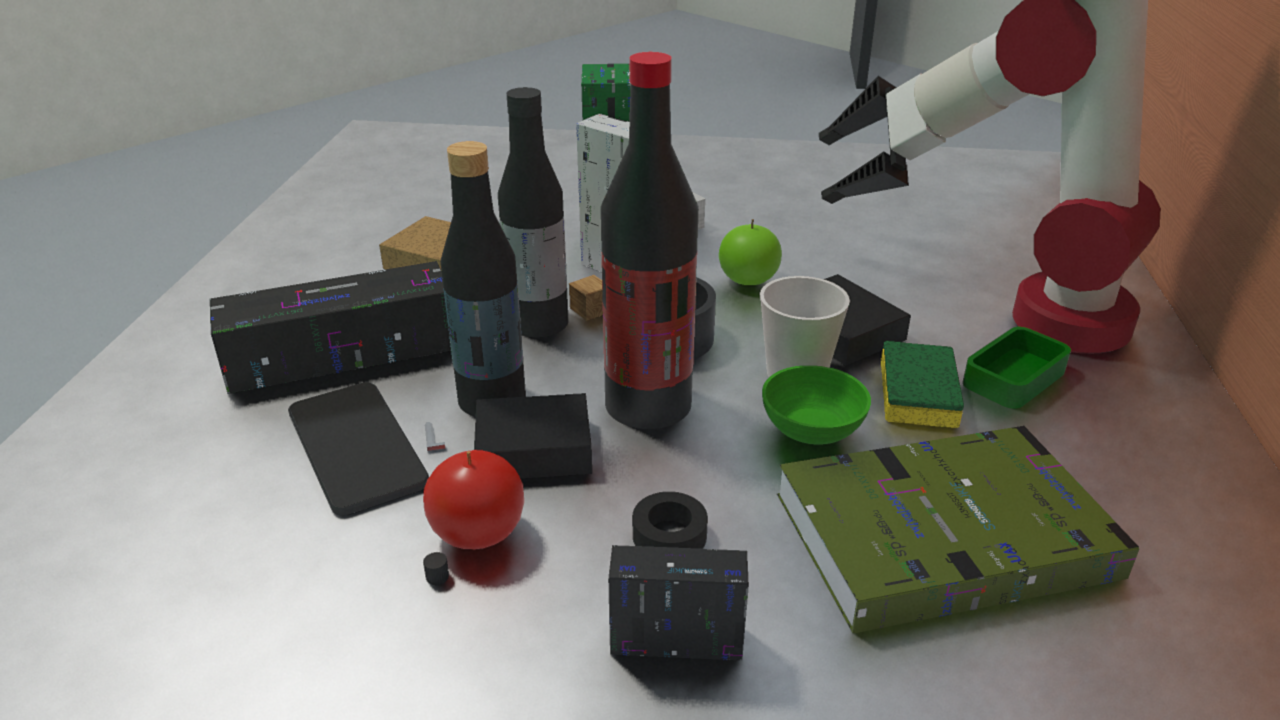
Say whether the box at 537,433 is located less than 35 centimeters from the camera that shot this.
Nope
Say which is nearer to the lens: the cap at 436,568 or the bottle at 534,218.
cap
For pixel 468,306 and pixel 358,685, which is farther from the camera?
pixel 468,306
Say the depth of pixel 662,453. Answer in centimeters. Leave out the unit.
80.0
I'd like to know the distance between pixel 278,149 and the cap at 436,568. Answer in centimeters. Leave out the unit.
296.7
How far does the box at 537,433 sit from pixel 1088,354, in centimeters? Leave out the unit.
53.0
